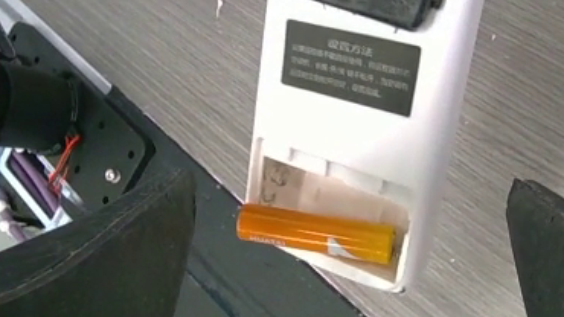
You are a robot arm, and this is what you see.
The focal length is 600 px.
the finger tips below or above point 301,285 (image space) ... above
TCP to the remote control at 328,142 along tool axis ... 0.4 in
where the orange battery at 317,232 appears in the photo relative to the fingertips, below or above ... below
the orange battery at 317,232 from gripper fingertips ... 0.6 in
